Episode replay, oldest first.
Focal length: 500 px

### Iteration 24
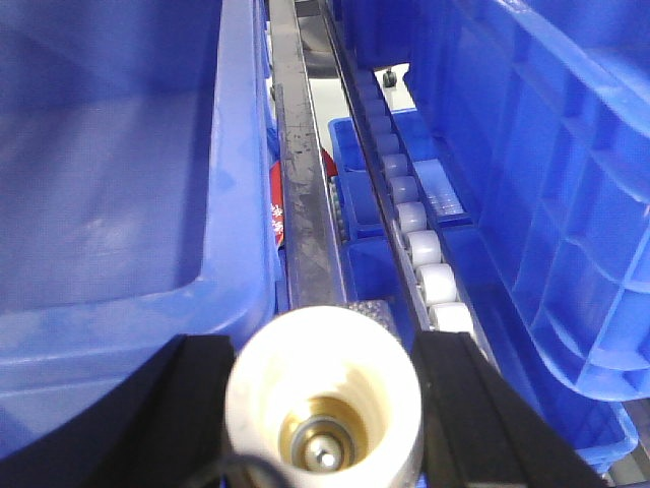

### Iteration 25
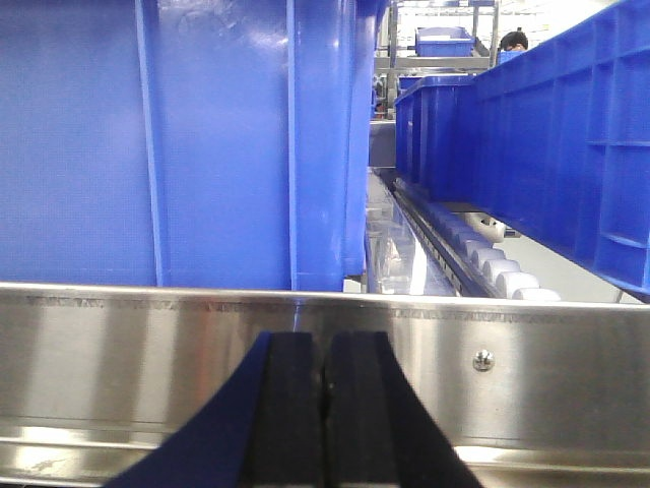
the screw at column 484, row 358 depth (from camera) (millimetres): 224
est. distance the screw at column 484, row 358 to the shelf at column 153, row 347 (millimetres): 150
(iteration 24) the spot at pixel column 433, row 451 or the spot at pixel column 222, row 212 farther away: spot at pixel column 222, row 212
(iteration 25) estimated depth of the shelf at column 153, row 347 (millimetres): 235
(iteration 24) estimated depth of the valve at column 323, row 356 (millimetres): 97
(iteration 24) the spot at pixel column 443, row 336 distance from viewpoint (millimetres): 102
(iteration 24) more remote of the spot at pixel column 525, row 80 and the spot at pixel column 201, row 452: spot at pixel column 525, row 80
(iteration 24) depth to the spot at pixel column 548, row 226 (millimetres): 269
